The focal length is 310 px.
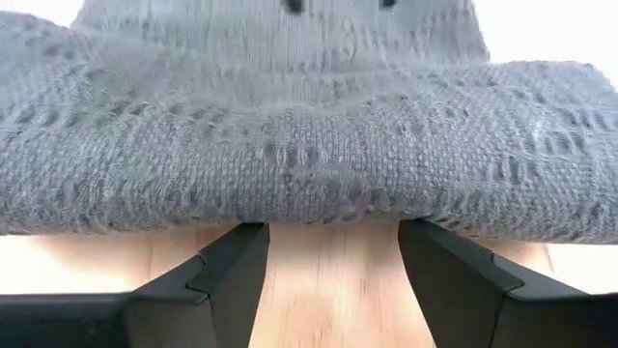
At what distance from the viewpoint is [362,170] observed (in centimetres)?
8.6

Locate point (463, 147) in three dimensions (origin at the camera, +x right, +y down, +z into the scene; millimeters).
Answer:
(45, -8, 90)

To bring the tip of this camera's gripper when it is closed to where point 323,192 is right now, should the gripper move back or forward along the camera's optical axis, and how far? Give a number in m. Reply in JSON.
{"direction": "back", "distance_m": 0.023}

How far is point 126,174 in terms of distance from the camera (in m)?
0.08

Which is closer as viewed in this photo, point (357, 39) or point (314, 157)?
point (314, 157)

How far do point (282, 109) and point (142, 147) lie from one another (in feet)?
0.14

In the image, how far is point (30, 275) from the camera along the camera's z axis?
115mm

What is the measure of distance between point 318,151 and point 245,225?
3.0 cm

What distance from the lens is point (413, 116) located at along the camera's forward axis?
9.5 centimetres

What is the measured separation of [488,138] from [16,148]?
13.2 cm

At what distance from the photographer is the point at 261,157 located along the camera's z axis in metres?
0.09

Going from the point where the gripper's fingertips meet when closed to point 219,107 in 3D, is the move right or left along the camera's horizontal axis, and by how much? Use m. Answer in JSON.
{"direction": "left", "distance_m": 0.039}

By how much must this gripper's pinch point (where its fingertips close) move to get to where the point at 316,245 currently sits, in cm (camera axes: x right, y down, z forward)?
(-0.7, 0.8, 1.3)

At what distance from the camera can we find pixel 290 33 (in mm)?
152

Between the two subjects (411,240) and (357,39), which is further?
(357,39)

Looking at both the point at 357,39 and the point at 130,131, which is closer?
the point at 130,131

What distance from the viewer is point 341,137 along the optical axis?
90 mm

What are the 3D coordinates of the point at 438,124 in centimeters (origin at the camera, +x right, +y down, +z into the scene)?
(3.9, -1.5, 9.4)

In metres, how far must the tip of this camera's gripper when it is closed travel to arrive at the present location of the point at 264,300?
0.04

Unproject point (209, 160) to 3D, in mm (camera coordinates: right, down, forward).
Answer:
(-27, -4, 85)

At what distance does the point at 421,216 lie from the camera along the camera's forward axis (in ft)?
0.31

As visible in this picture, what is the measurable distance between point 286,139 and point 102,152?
0.164ft

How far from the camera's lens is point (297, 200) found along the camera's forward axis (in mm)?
86

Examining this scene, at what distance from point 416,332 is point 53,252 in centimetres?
14.1

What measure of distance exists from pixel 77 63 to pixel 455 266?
124 mm
